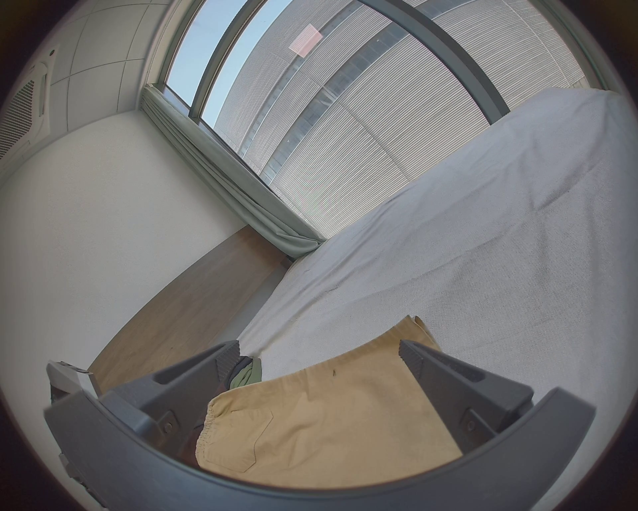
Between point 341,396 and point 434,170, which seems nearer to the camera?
point 341,396

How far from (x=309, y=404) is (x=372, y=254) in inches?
15.16

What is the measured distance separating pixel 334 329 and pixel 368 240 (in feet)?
1.17

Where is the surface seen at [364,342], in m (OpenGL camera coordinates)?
(0.073, -0.134, -0.248)

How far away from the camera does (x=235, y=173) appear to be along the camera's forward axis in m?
1.06

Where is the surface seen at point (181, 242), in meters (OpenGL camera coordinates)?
(-0.876, 0.086, -0.925)

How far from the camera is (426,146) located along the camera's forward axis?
2.386 feet

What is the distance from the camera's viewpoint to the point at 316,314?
0.43 m

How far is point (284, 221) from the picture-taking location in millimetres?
1176

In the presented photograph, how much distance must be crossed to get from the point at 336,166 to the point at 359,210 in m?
0.31

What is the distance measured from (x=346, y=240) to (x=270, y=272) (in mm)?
658

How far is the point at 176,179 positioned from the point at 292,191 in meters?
0.97

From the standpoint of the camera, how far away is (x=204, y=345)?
0.74m

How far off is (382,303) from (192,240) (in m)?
1.19

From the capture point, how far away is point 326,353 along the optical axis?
0.947ft

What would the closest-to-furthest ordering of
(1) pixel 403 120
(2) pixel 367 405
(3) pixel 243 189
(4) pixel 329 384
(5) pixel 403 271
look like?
(2) pixel 367 405 < (4) pixel 329 384 < (5) pixel 403 271 < (1) pixel 403 120 < (3) pixel 243 189

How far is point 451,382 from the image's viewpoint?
0.143 feet

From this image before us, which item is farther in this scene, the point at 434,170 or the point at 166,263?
the point at 166,263

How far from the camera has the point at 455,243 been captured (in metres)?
0.25

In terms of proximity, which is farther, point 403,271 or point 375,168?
point 375,168

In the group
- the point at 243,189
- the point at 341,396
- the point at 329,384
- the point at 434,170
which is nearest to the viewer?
the point at 341,396

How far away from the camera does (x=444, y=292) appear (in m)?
0.20

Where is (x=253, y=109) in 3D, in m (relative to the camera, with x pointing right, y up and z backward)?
(-0.456, 1.030, -0.938)
